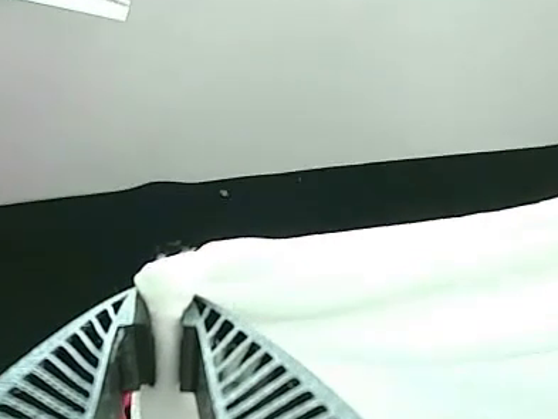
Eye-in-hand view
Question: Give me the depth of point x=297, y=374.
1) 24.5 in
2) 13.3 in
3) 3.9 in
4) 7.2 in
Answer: 3)

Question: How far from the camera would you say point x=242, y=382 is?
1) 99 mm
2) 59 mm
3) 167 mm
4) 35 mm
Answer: 1)

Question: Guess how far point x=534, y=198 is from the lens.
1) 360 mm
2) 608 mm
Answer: 2)

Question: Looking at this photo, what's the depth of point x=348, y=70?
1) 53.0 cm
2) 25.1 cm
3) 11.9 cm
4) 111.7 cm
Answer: 1)

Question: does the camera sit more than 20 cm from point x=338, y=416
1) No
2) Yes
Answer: 1)

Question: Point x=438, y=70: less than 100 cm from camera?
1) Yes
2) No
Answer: 1)

